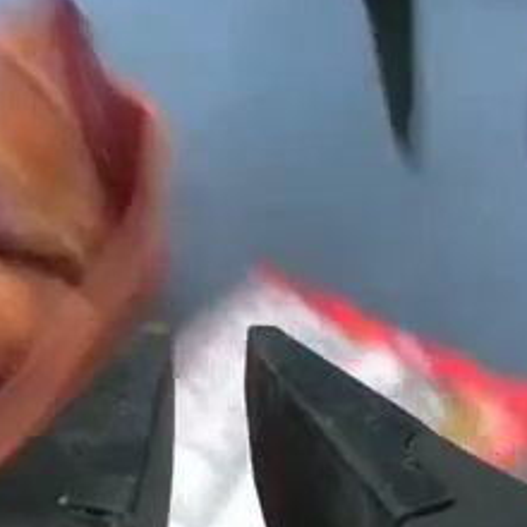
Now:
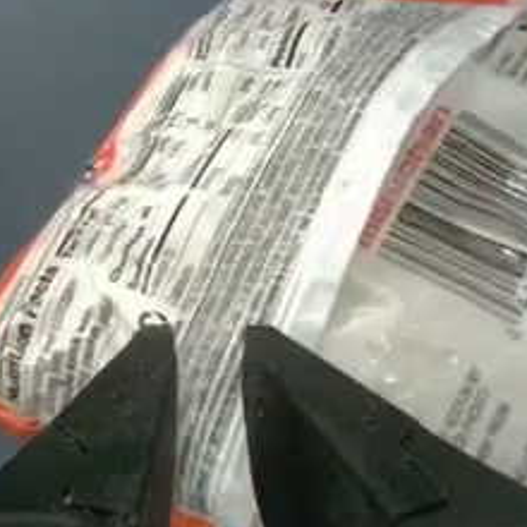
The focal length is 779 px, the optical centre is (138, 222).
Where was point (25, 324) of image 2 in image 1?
hidden
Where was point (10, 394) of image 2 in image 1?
hidden
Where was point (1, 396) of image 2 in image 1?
hidden
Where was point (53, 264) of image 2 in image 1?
hidden
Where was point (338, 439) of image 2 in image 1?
on the gripper
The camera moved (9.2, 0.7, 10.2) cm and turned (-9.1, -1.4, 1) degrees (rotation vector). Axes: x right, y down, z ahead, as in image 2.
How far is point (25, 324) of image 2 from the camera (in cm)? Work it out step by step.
In image 1: hidden, so can't triangulate
Estimated depth ≈ 13.9 cm
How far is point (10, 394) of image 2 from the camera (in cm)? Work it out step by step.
In image 1: hidden, so can't triangulate
Estimated depth ≈ 14.1 cm
